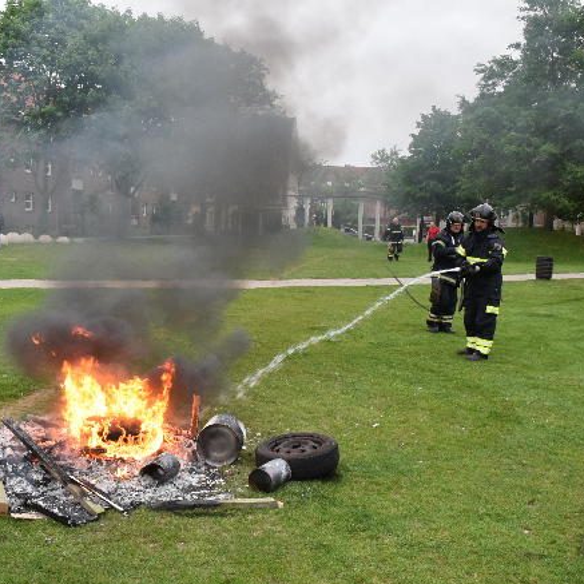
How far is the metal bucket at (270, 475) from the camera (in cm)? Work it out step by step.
Edges: (248, 475), (291, 475)
Real size ≈ 34.8 cm
Size in the image = 291 - 248 = 43 px
Focal length ≈ 730 px
Distance from the camera = focal length · real size / size in the image = 730 · 34.8 / 43 = 590.8 cm
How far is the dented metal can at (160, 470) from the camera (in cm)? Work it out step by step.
Edges: (143, 477), (174, 455)
Real size ≈ 31.7 cm
Size in the image = √((174 - 143)² + (477 - 455)²) = 38 px
Distance from the camera = focal length · real size / size in the image = 730 · 31.7 / 38 = 609.0 cm
